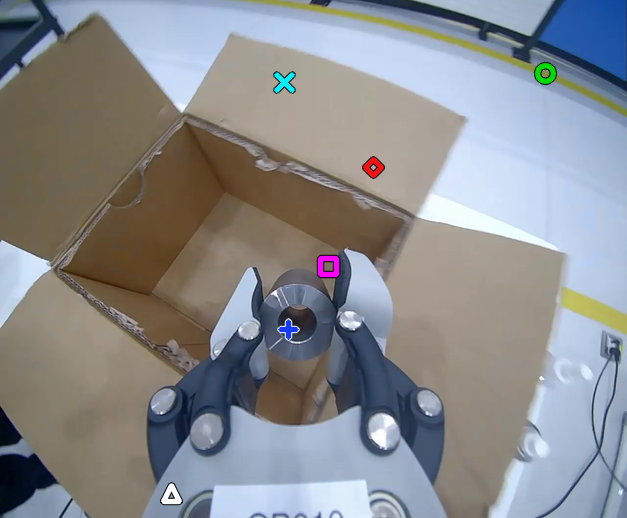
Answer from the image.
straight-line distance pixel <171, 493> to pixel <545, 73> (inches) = 101
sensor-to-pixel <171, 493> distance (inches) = 2
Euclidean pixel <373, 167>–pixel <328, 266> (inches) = 7
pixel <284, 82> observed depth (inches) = 11
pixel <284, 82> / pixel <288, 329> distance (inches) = 11
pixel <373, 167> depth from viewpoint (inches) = 10
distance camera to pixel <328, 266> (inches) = 15
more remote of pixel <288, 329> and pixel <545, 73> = pixel <545, 73>
